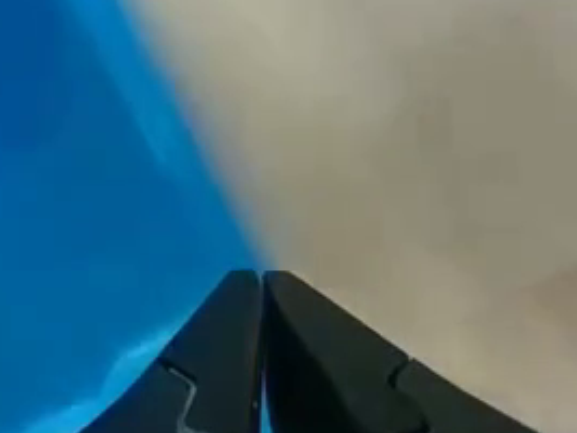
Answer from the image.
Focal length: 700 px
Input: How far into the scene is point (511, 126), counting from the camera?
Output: 0.10 metres
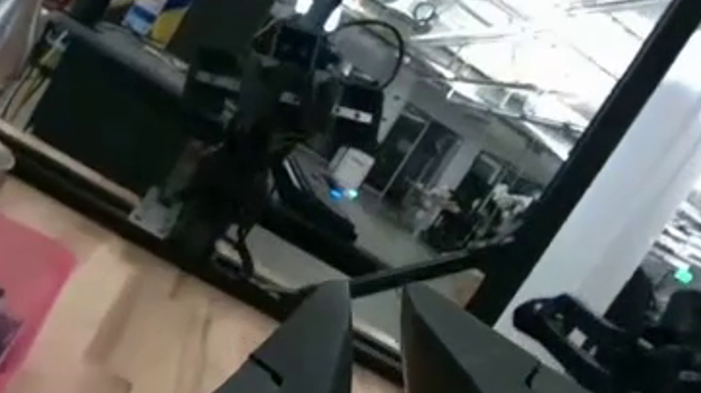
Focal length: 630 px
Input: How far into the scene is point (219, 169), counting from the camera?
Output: 0.72 metres
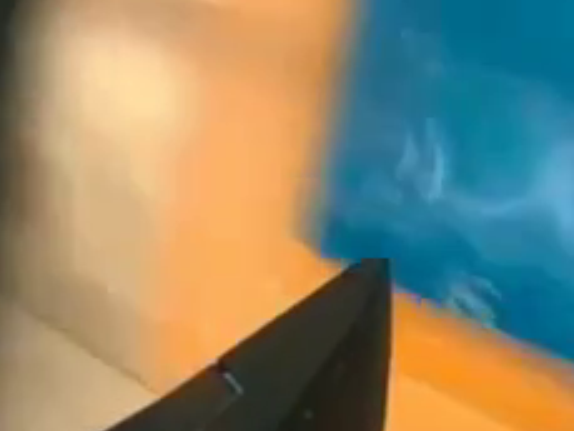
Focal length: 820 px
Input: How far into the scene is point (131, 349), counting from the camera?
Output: 0.38 metres
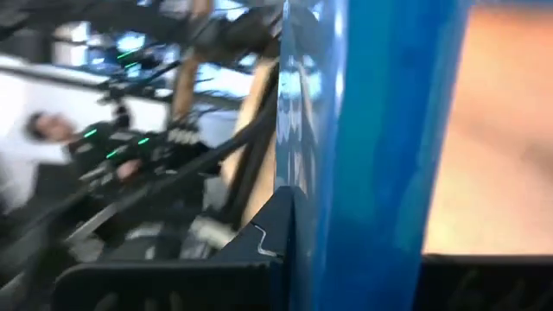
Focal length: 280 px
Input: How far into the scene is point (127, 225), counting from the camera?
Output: 0.51 metres
